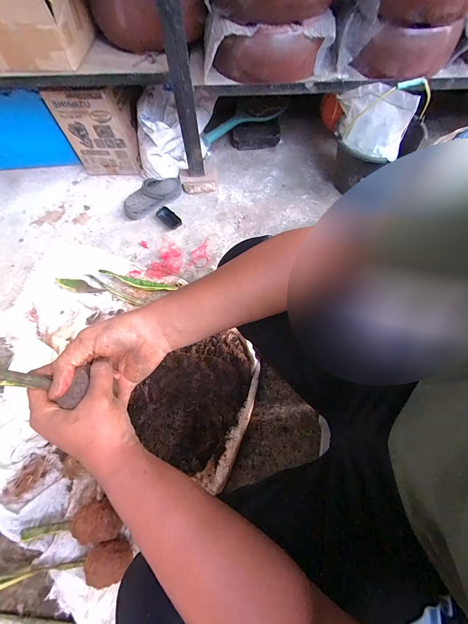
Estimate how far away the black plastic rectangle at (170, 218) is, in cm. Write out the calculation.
Edges: (158, 209), (178, 227)
Real size ≈ 10.2 cm
Size in the image = √((178 − 158)² + (227 − 209)²) = 27 px
Focal length ≈ 270 px
Distance = focal length × real size / size in the image = 270 × 10.2 / 27 = 102.0 cm
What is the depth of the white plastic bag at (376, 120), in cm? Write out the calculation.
Edges: (336, 97), (420, 97)
Real size ≈ 24.4 cm
Size in the image = 420 − 336 = 84 px
Distance = focal length × real size / size in the image = 270 × 24.4 / 84 = 78.4 cm
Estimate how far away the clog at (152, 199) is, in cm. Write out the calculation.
Edges: (124, 212), (179, 179)
Real size ≈ 24.3 cm
Size in the image = √((179 − 124)² + (212 − 179)²) = 64 px
Distance = focal length × real size / size in the image = 270 × 24.3 / 64 = 102.5 cm
